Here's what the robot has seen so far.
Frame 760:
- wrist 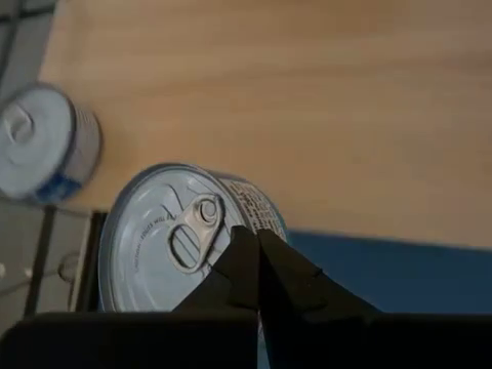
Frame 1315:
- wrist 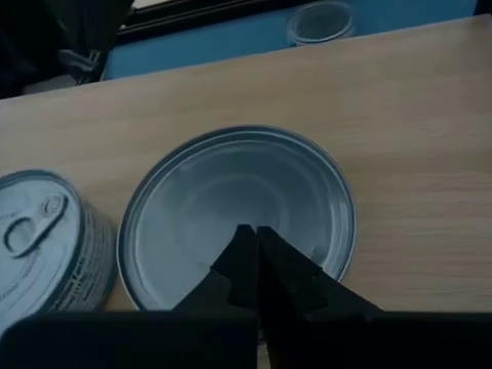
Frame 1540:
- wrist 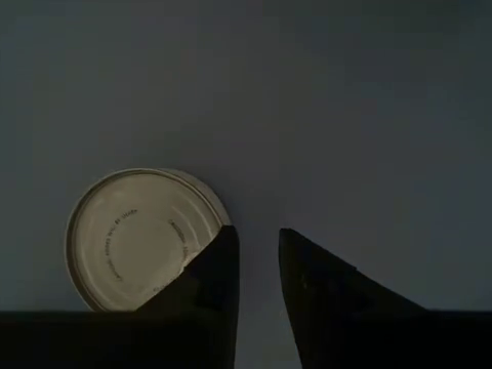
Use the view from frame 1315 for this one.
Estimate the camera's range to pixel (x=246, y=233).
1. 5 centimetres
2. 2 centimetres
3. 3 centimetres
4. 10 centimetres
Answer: 4
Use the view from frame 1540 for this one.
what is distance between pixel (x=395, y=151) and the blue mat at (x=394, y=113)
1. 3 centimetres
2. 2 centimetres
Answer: 2
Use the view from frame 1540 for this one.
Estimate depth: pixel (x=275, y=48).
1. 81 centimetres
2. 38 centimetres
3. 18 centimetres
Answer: 3
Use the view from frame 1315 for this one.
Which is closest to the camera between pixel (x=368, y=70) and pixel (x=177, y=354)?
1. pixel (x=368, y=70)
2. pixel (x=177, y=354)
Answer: 2
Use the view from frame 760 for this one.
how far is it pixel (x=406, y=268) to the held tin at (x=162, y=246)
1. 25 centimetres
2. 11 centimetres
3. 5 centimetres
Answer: 1
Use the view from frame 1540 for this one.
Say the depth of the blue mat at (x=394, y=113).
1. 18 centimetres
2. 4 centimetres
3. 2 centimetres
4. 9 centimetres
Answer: 1
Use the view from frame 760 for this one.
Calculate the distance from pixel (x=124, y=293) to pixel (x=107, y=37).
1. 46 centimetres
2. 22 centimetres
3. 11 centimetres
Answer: 2
